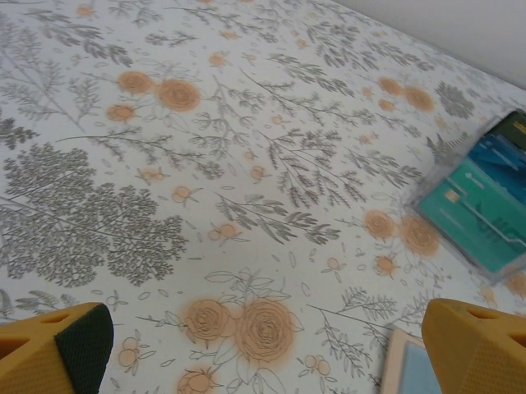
<question>Which is closer to the hand's fingertips, the floral cloth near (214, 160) or the teal credit card near (475, 213)?</question>
<answer>The floral cloth</answer>
